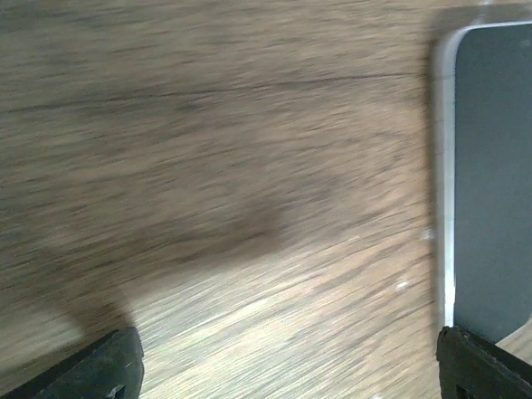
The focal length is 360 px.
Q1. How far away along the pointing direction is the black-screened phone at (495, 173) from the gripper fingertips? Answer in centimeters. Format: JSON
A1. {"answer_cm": 7.3}

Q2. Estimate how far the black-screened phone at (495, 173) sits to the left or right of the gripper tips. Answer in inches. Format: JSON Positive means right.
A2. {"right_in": 3.5}

